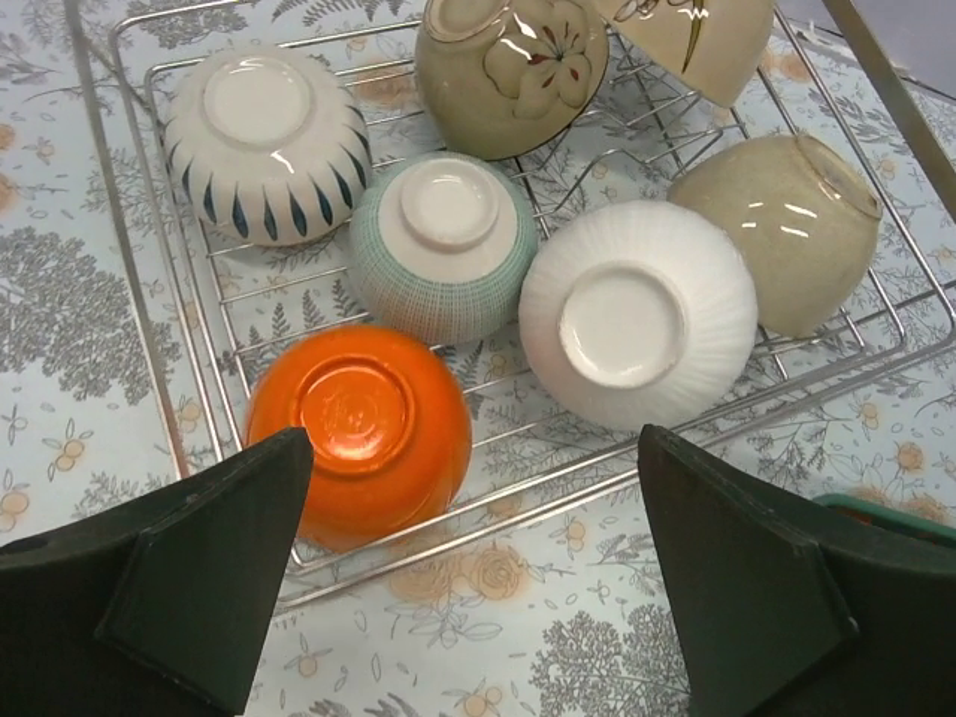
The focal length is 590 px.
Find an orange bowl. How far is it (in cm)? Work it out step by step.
Location: (359, 426)
Edges: (313, 336), (408, 526)
Apparent size = sqrt((408 - 313)^2 + (526 - 336)^2) = 212 px
Real size: about 9.9 cm
Distance = focal length * real size / apparent size = 590 * 9.9 / 212 = 27.6 cm
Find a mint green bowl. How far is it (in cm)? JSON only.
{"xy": [444, 239], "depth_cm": 28.2}
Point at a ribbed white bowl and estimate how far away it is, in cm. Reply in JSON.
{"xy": [640, 314], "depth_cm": 24.8}
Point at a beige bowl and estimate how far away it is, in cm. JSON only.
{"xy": [777, 224], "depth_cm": 27.9}
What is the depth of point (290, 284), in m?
0.34
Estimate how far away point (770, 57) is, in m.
0.46
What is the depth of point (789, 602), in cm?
7.7
